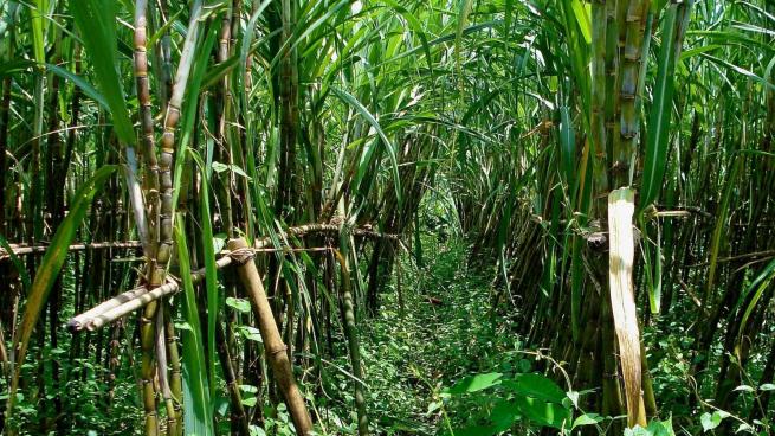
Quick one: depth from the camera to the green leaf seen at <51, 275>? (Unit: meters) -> 4.254
